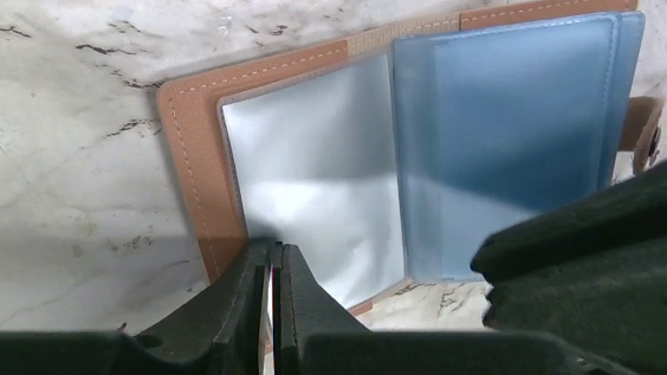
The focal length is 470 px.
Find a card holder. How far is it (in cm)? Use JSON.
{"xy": [384, 161], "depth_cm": 16.5}
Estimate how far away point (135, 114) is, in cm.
12.4
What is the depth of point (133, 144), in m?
0.126
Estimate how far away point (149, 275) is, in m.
0.142
